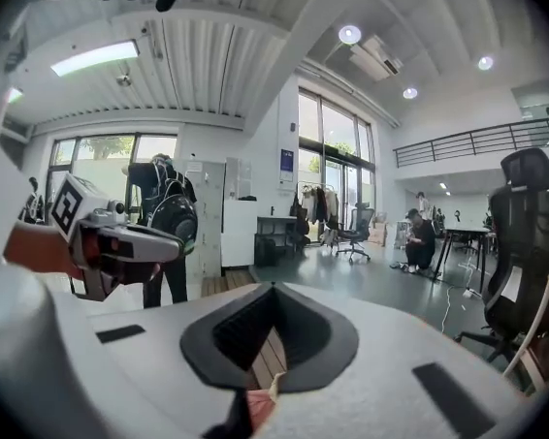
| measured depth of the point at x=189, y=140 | 2.23 metres |
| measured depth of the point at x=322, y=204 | 3.04 metres |
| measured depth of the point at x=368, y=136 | 4.63 metres |
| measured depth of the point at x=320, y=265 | 2.37 metres |
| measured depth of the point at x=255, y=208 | 2.23 metres |
